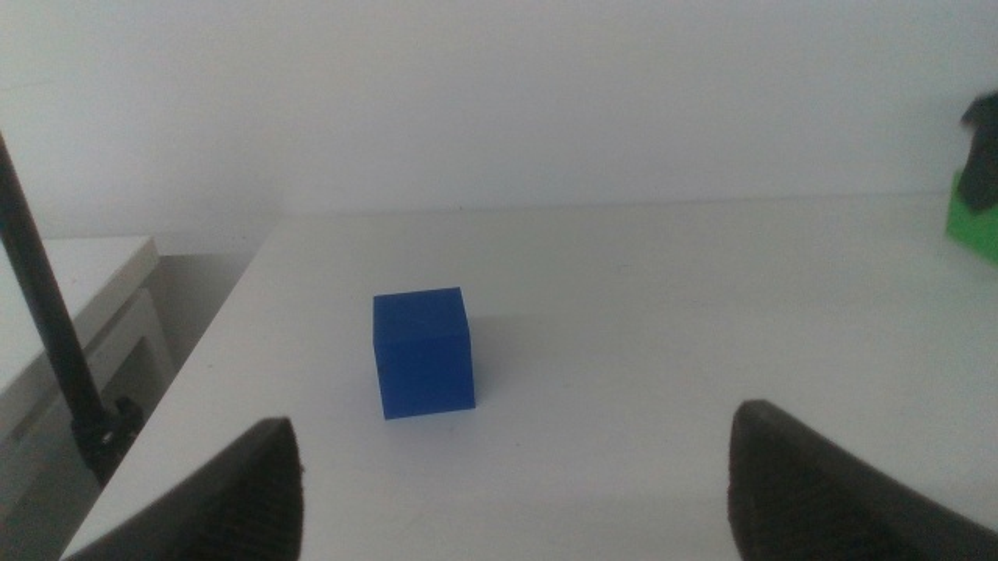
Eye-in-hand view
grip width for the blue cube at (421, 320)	0.05 m
